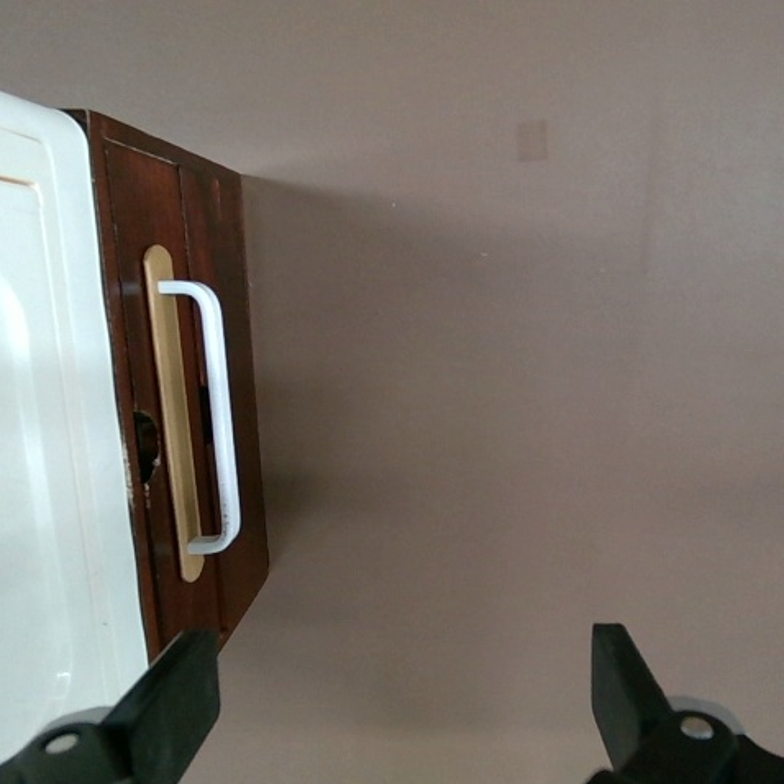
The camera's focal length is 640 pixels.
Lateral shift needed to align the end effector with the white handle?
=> Should be 14.1 centimeters to the left.
